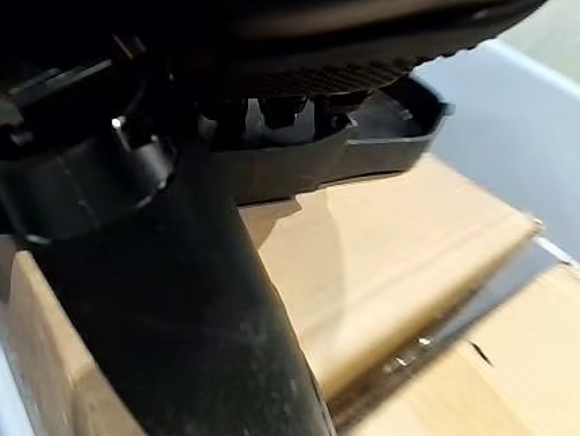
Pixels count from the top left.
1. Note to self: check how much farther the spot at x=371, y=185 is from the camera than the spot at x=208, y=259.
Looks like 113 millimetres.
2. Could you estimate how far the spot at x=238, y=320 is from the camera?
It's 66 millimetres away.
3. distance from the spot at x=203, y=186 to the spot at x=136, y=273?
17 millimetres
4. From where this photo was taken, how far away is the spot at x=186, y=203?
Depth: 62 millimetres.
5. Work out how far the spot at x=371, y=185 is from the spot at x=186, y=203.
About 126 millimetres apart.
